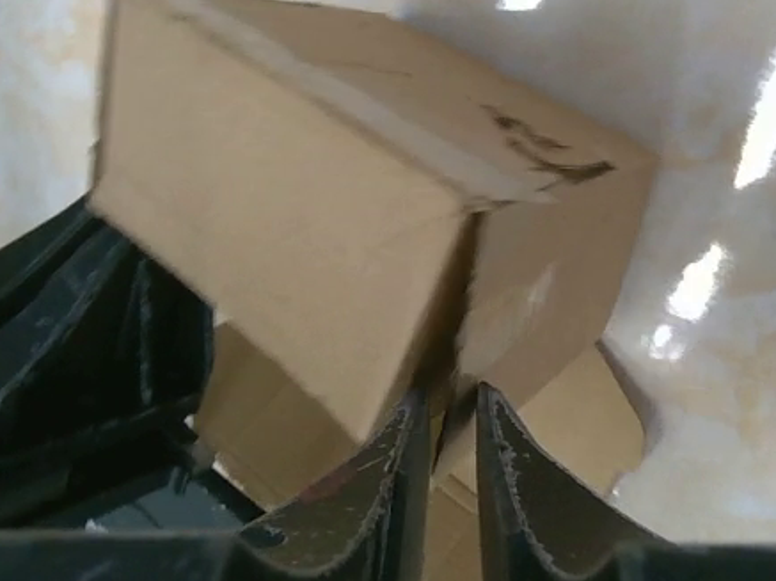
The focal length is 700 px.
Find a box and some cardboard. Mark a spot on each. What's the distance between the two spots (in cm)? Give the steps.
Box: at (276, 443), depth ≈ 30.7 cm
Cardboard: at (393, 212), depth ≈ 13.1 cm
Offset in the image plane ≈ 10.5 cm
Depth offset = 30.7 − 13.1 = 17.6 cm
Distance = √(offset in the image plane² + depth offset²) = √(10.5² + 17.6²) = 20.5 cm
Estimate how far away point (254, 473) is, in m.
0.301
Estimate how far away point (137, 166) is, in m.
0.169
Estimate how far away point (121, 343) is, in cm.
20.3
